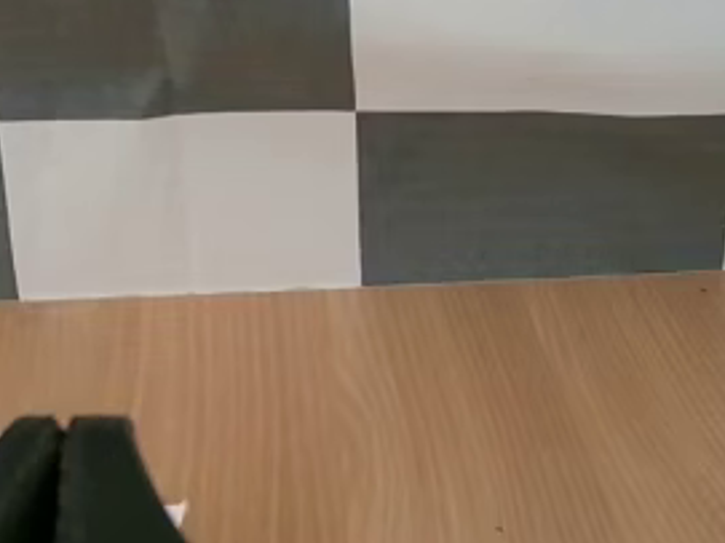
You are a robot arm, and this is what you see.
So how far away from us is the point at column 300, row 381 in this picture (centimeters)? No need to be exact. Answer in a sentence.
The camera is separated from the point at column 300, row 381 by 41 cm.

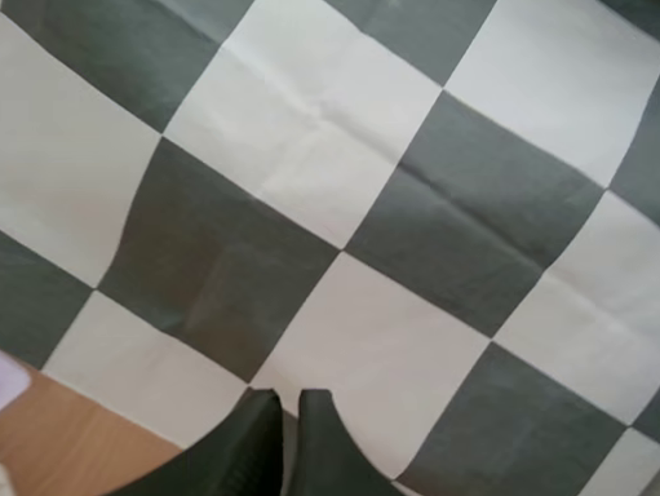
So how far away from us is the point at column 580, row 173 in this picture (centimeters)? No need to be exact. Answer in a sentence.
The camera is separated from the point at column 580, row 173 by 41 cm.

